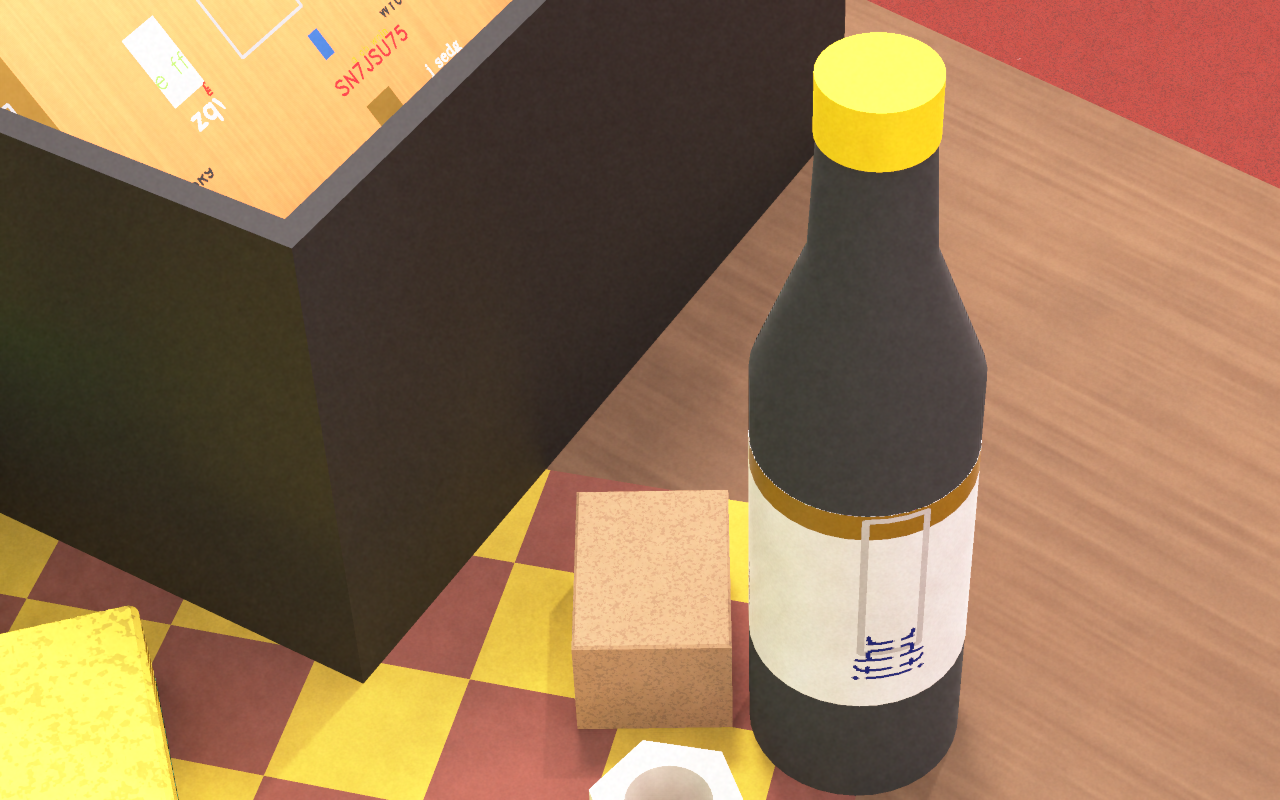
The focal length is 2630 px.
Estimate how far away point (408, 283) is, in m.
0.712
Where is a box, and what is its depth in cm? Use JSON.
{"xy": [652, 610], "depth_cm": 74.1}
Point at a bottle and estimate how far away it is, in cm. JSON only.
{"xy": [864, 445], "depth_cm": 64.1}
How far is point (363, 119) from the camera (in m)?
0.838
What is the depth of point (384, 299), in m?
0.703
